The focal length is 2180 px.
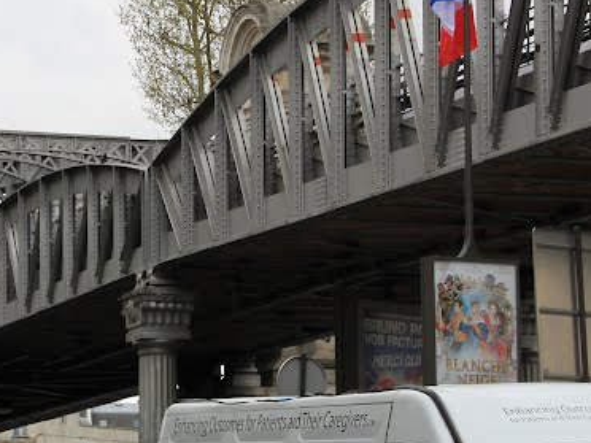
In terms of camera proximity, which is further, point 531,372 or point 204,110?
point 531,372

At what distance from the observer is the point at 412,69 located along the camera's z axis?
90.0ft

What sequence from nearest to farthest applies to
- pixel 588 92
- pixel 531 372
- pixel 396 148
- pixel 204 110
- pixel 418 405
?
pixel 418 405
pixel 588 92
pixel 396 148
pixel 204 110
pixel 531 372

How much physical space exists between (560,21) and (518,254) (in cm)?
952

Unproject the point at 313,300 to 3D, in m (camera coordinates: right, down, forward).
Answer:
(0.34, 1.49, 41.11)

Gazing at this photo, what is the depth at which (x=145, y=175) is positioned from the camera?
121ft

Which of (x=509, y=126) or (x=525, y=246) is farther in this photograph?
(x=525, y=246)

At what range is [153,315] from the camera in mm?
37147

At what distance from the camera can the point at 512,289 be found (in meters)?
24.4

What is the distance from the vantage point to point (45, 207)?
1676 inches

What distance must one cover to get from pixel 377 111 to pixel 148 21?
2314 centimetres

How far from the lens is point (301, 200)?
101ft

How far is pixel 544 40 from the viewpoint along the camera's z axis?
81.0 ft

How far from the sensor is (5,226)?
45.9m

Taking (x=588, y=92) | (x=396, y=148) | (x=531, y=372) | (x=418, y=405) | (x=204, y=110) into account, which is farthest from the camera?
(x=531, y=372)

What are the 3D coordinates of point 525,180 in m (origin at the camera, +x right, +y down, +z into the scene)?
(2.85, -0.51, 27.56)

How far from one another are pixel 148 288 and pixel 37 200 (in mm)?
7342

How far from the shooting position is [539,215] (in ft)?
100

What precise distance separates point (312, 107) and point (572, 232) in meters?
6.33

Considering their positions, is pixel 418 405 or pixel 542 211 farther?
pixel 542 211

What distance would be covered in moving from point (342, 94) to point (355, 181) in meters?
1.24

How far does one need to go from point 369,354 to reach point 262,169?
11.6ft

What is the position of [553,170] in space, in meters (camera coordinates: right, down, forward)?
(3.16, -0.62, 27.22)
